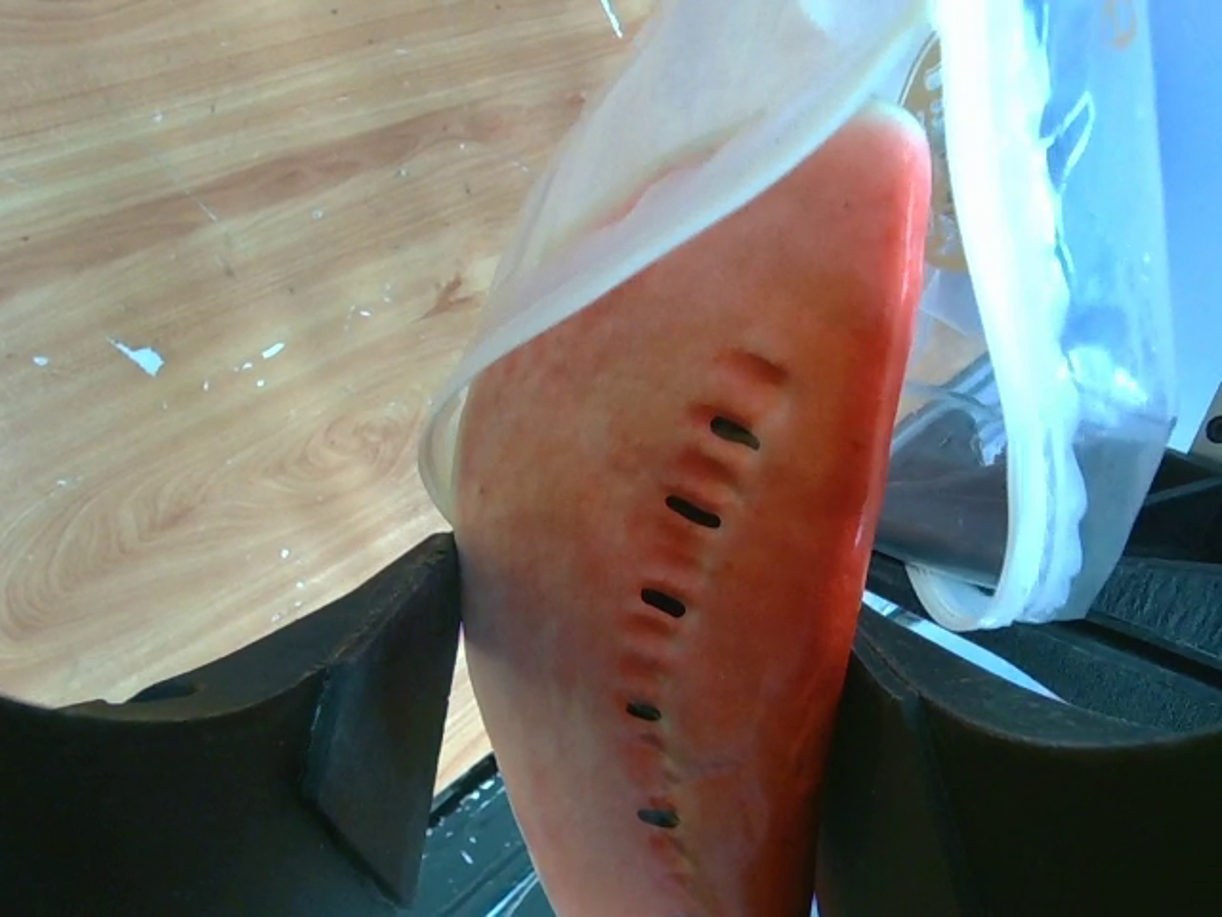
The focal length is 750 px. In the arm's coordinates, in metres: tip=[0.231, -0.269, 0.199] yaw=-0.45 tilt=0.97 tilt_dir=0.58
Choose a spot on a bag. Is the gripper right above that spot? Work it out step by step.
Bag: at (986, 511)
Spot straight below the gripper: (342, 469)
Gap right in the picture ≈ 0.042 m
Gap up in the picture ≈ 0.014 m (as if seen from straight overhead; perspective puts the point's pixel below the landing spot)
Picture right, in the arm's axes = (cos(yaw), sin(yaw)) = (cos(-0.45), sin(-0.45)) = (0.900, -0.435)
Picture up, in the arm's axes = (-sin(yaw), cos(yaw)) = (0.435, 0.900)
Move = gap right × picture right + gap up × picture up = 0.042 × (0.900, -0.435) + 0.014 × (0.435, 0.900) = (0.044, -0.006) m
New position = tip + move = (0.231, -0.269) + (0.044, -0.006) = (0.275, -0.275) m
Distance to move = √(0.044² + (-0.006)²) = 0.044 m
Lined up (within 0.02 m)? 0.044 ≥ 0.02, so no
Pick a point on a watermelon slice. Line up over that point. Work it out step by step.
Watermelon slice: at (673, 459)
Spot straight below the gripper: (342, 469)
Gap right in the picture ≈ -0.029 m (as if seen from straight overhead; perspective puts the point's pixel right of the landing spot)
Gap up in the picture ≈ 0.025 m
Picture right, in the arm's axes = (cos(yaw), sin(yaw)) = (cos(-0.45), sin(-0.45)) = (0.900, -0.435)
Picture up, in the arm's axes = (-sin(yaw), cos(yaw)) = (0.435, 0.900)
Move = gap right × picture right + gap up × picture up = -0.029 × (0.900, -0.435) + 0.025 × (0.435, 0.900) = (-0.015, 0.035) m
New position = tip + move = (0.231, -0.269) + (-0.015, 0.035) = (0.216, -0.234) m
Distance to move = √((-0.015)² + 0.035²) = 0.038 m
Lined up before the move (within 0.02 m)? 0.038 ≥ 0.02, so no
